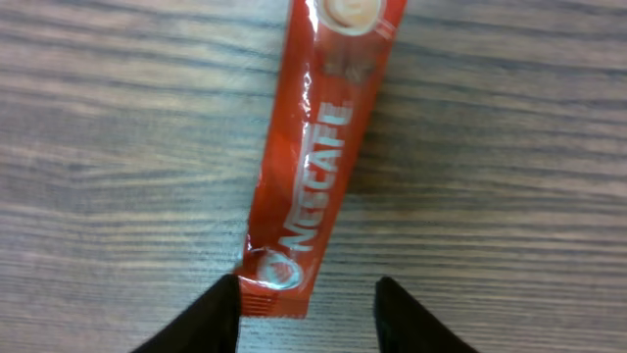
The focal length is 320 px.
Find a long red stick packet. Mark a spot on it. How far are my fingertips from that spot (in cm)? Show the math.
Where the fingertips would meet: pixel (310, 291), depth ≈ 9.5 cm
Long red stick packet: pixel (343, 29), depth ≈ 7.6 cm
Forward = object depth − fingertip depth = 7.6 − 9.5 = -1.9 cm
Right of the fingertips ≈ 0.8 cm
Down from the fingertips ≈ -7.0 cm
Distance = √(forward² + right² + down²) = √((-1.9)² + 0.8² + (-7.0)²) = 7.3 cm
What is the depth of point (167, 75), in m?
0.098
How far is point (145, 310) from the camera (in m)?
0.130
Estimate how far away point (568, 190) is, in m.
0.105
